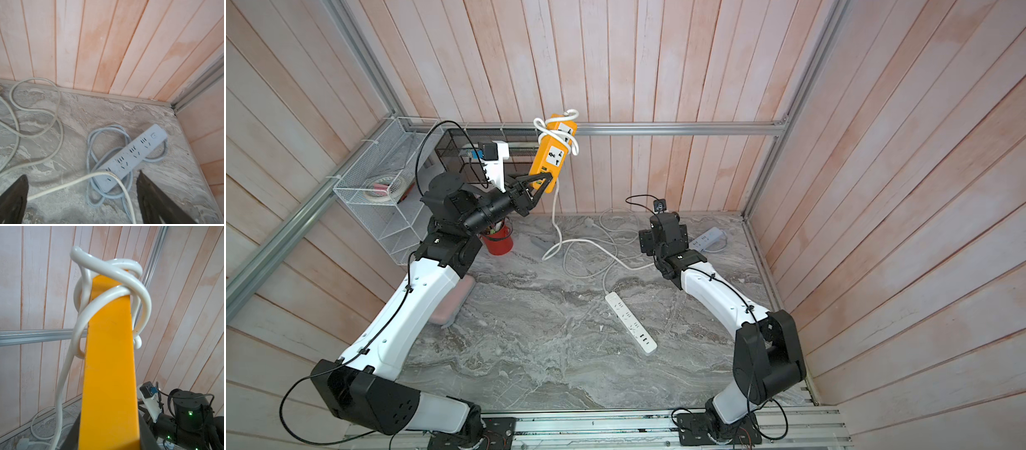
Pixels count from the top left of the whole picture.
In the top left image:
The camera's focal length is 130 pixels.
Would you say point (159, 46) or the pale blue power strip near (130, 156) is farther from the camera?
point (159, 46)
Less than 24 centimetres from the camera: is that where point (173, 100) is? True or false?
false
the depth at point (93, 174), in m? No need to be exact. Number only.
0.27
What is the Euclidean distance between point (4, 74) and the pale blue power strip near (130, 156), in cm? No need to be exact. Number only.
46
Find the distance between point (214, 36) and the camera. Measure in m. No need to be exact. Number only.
0.38
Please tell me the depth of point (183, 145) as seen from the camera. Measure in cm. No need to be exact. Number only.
46
